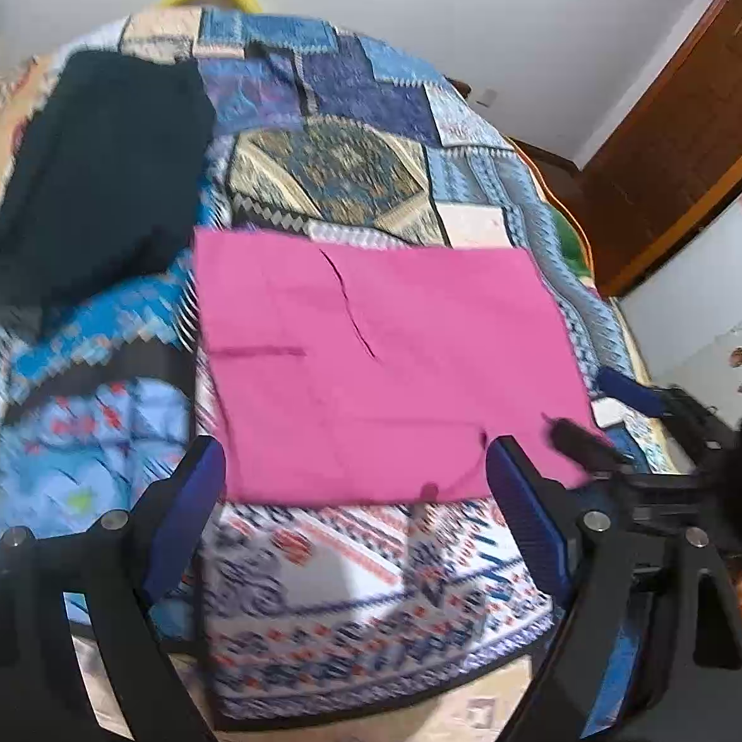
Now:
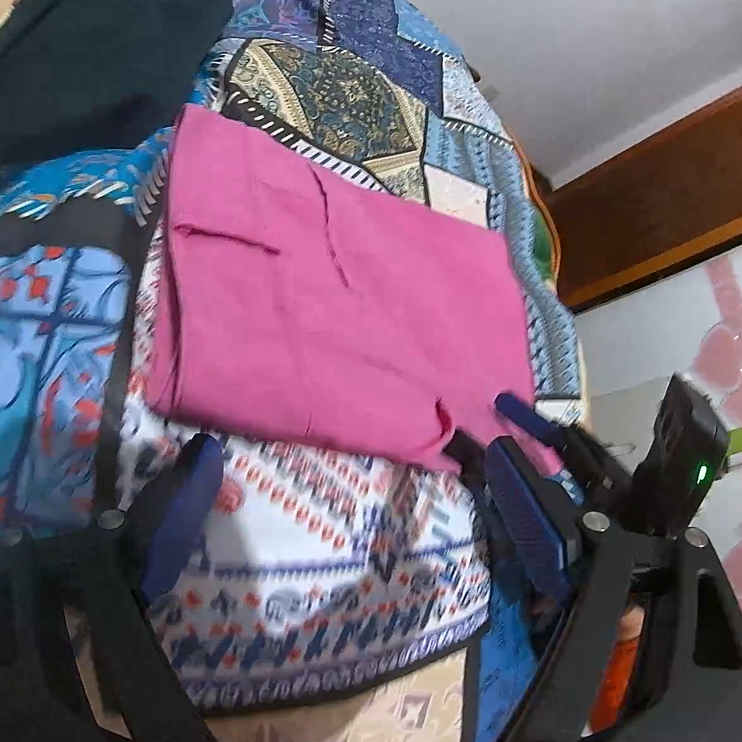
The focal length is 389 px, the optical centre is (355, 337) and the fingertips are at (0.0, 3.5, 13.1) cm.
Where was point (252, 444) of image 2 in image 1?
[308, 512]
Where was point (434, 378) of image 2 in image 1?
[473, 416]
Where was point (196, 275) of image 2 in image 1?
[238, 391]
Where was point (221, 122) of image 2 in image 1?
[232, 240]
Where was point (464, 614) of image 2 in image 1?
[521, 624]
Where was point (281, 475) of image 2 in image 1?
[336, 532]
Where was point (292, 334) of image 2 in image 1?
[327, 416]
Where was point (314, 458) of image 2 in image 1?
[360, 515]
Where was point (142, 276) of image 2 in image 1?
[195, 391]
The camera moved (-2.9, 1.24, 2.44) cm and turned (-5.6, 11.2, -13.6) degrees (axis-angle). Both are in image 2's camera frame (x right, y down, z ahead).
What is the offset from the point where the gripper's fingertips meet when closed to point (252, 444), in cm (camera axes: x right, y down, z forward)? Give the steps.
Match in image 1: (308, 512)
Lens distortion: small
Corrected for the turn = (308, 512) rotated by (5.6, -11.2, 13.6) degrees = (195, 451)
Parallax in x = 195 - 252 = -57 px
Pixels from centre = 195 - 355 = -160 px
Depth = (focal length × move right - pixels from centre × move ahead) / parallax = (389 × (-2.9) - (-160) × 2.44) / (-57) = (-1128.1 - (-390.4)) / (-57) = -737.7 / (-57) = 12.9 cm
Right of the camera ≈ -3.6 cm
Down from the camera ≈ 3.7 cm
Offset = (right, down, depth) - fingertips = (-3.6, 3.7, 12.9) - (0.0, 3.5, 13.1) = (-3.6, 0.2, -0.2) cm
Would the fingertips close on that exact spot? maybe
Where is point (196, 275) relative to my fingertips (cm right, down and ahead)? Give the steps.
Match in image 1: (238, 391)
Lens distortion: small
Corrected for the turn = (238, 391) rotated by (5.6, -11.2, 13.6) degrees = (144, 315)
Parallax in x = 144 - 196 = -52 px
Pixels from centre = 144 - 355 = -211 px
Depth = (focal length × move right - pixels from centre × move ahead) / parallax = (389 × (-2.9) - (-211) × 2.44) / (-52) = (-1128.1 - (-514.84)) / (-52) = -613.26 / (-52) = 11.8 cm
Right of the camera ≈ -5.2 cm
Down from the camera ≈ -2.0 cm
Offset = (right, down, depth) - fingertips = (-5.2, -2.0, 11.8) - (0.0, 3.5, 13.1) = (-5.2, -5.5, -1.3) cm
Would the fingertips close on that exact spot? no
